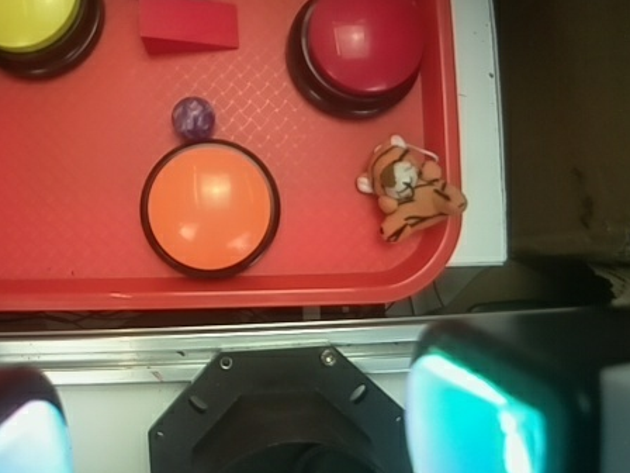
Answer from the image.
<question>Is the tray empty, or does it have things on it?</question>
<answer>It has things on it</answer>
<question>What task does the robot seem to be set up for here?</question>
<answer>Pressing buttons or handling small objects</answer>
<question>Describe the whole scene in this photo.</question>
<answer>A red tray seen from above holds round dome buttons in orange, red and yellow-green, along with a red wedge-shaped block, a purple ball and a small tiger toy. The tray rests on a pale surface beside a metal rail. Dark gripper parts, some lit up in bright teal and white, show along the bottom edge.</answer>
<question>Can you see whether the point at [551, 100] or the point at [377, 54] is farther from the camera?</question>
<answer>The point at [551, 100]</answer>
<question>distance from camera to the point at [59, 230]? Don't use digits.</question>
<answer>Twenty-seven centimetres</answer>
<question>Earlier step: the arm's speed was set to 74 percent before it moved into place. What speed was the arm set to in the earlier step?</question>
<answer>The arm's speed was set to 74 percent.</answer>
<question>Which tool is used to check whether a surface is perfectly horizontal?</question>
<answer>A spirit level is used to check whether a surface is horizontal.</answer>
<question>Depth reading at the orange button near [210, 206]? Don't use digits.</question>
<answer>Twenty-six centimetres</answer>
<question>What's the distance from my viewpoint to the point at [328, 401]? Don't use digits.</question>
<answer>Twenty-six centimetres</answer>
